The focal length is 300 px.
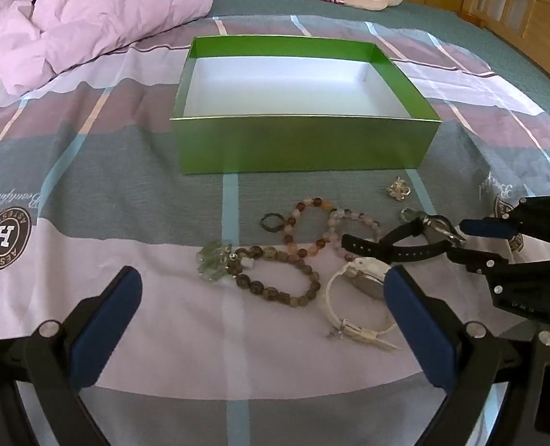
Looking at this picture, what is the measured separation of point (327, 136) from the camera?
0.260 meters

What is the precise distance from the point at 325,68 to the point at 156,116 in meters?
0.256

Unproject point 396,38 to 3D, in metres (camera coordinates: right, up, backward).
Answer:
(0.316, 0.455, -0.591)

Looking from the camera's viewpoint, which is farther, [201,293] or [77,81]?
[77,81]

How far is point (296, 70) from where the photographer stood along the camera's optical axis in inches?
15.32

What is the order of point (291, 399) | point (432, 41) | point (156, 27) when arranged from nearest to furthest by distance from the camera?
point (291, 399)
point (156, 27)
point (432, 41)

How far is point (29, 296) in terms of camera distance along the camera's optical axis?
18.7 centimetres

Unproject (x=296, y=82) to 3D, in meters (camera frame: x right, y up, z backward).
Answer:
(0.033, 0.204, -0.394)

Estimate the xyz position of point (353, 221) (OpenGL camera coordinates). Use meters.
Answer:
(0.074, 0.000, -0.269)

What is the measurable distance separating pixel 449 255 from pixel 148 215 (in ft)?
0.899

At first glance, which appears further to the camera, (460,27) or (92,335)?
(460,27)

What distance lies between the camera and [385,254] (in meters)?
0.235

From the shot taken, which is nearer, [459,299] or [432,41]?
[459,299]

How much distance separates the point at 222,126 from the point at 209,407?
0.727ft

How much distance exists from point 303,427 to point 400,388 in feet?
0.251

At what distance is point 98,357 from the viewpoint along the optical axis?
7.1cm

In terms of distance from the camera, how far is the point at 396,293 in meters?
0.102

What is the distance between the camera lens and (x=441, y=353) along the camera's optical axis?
69mm

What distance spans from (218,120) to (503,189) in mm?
356

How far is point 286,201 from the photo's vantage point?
0.276 meters

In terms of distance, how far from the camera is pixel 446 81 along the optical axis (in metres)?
0.478

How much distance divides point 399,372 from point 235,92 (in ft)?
1.227

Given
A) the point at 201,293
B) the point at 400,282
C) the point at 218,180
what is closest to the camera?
the point at 400,282
